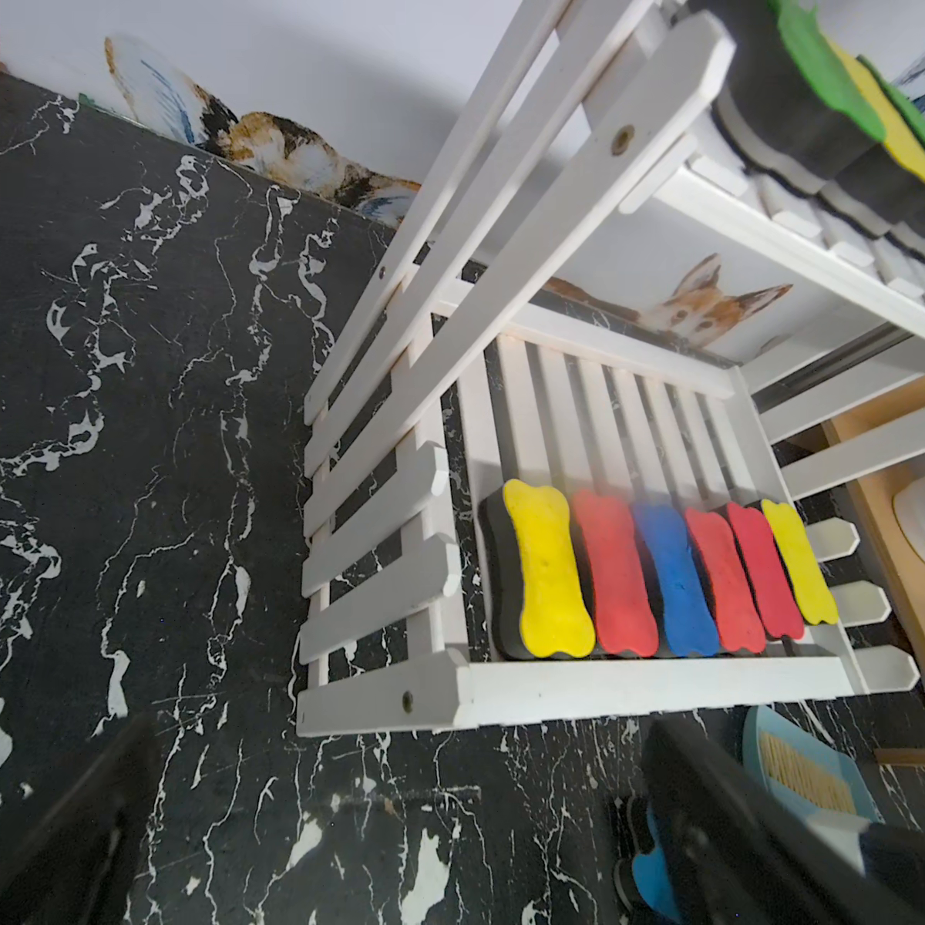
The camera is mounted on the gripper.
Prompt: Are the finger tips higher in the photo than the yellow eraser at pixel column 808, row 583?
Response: No.

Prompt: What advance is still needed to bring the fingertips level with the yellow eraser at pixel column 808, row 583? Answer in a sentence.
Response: I'd say 16.8 centimetres.

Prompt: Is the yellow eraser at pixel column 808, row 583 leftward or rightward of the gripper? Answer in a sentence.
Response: I'm going with right.

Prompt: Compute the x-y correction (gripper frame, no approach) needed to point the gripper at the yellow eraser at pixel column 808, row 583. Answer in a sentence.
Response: It's 23.0 centimetres to the right and 10.7 centimetres down.

